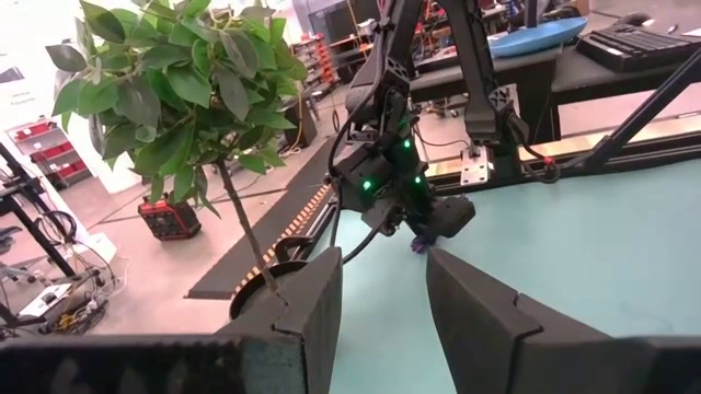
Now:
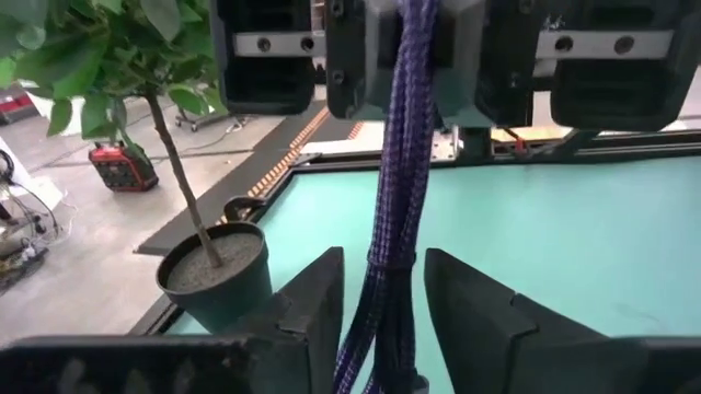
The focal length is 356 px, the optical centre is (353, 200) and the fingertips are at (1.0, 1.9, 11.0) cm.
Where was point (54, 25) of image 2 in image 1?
[160, 123]
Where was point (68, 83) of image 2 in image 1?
[169, 164]
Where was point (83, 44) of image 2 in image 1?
[179, 132]
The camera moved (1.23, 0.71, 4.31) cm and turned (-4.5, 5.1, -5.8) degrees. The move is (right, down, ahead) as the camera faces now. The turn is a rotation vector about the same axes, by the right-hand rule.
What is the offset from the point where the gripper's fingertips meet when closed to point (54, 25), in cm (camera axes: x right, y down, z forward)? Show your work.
In image 1: (160, 123)
Lens distortion: small
Corrected for the turn = (160, 123) rotated by (4.5, -5.1, 5.8) degrees = (123, 66)
Disparity in x = 123 - 54 = 69 px
Pixels from centre = 123 - 353 = -230 px
Depth = (focal length * move right - pixels from centre * move ahead) / disparity = (356 * 1.23 - (-230) * 4.31) / 69 = (437.88 - (-991.3)) / 69 = 1429.18 / 69 = 20.7 cm
Right of the camera ≈ -17.6 cm
Down from the camera ≈ -10.3 cm
Offset = (right, down, depth) - fingertips = (-17.6, -10.3, 20.7) - (1.0, 1.9, 11.0) = (-18.6, -12.2, 9.7) cm
Would the fingertips close on that exact spot? no
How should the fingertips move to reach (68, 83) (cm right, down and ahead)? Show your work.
In image 1: (169, 164)
Lens distortion: small
Corrected for the turn = (169, 164) rotated by (4.5, -5.1, 5.8) degrees = (130, 111)
Disparity in x = 130 - 68 = 62 px
Pixels from centre = 130 - 353 = -223 px
Depth = (focal length * move right - pixels from centre * move ahead) / disparity = (356 * 1.23 - (-223) * 4.31) / 62 = (437.88 - (-961.13)) / 62 = 1399.01 / 62 = 22.6 cm
Right of the camera ≈ -18.4 cm
Down from the camera ≈ -7.5 cm
Offset = (right, down, depth) - fingertips = (-18.4, -7.5, 22.6) - (1.0, 1.9, 11.0) = (-19.4, -9.4, 11.6) cm
Would the fingertips close on that exact spot? no
